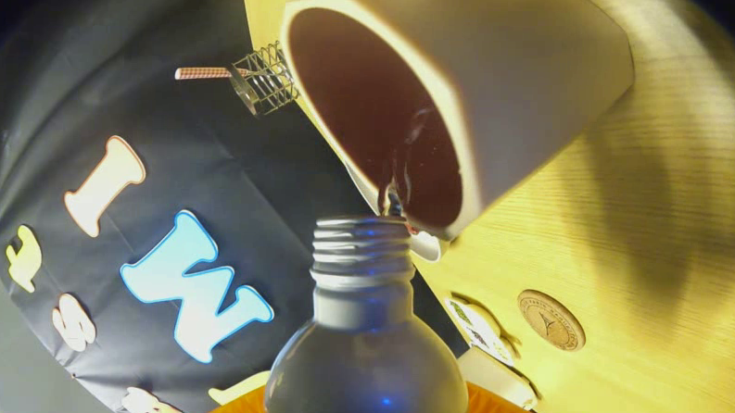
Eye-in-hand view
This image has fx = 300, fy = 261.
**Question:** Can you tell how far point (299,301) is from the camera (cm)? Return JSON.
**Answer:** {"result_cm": 66.9}

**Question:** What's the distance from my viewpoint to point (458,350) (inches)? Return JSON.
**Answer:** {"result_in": 28.9}

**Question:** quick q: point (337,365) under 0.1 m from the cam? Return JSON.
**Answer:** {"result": true}

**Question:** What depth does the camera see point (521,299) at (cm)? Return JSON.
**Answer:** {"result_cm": 30.1}

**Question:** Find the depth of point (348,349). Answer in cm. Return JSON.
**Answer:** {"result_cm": 7.0}

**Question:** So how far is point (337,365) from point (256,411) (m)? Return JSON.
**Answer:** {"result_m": 0.054}

